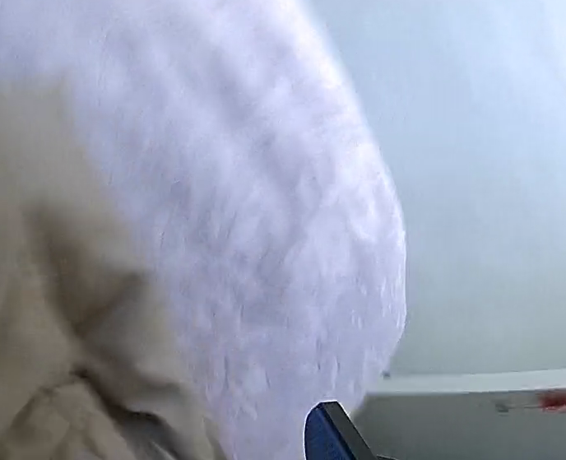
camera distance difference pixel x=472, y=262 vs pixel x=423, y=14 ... 0.19 meters
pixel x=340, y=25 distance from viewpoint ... 1.16 meters
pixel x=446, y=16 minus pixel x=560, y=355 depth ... -0.22 meters
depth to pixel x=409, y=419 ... 1.22 meters
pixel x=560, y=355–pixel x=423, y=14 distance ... 0.95 meters
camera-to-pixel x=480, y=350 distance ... 1.37 meters
